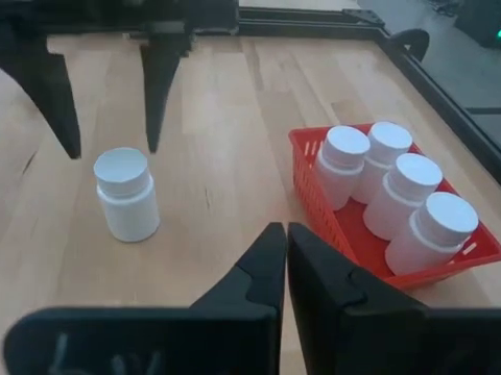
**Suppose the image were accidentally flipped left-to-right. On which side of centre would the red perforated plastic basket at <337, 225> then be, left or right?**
left

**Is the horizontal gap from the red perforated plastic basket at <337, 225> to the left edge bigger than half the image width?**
yes

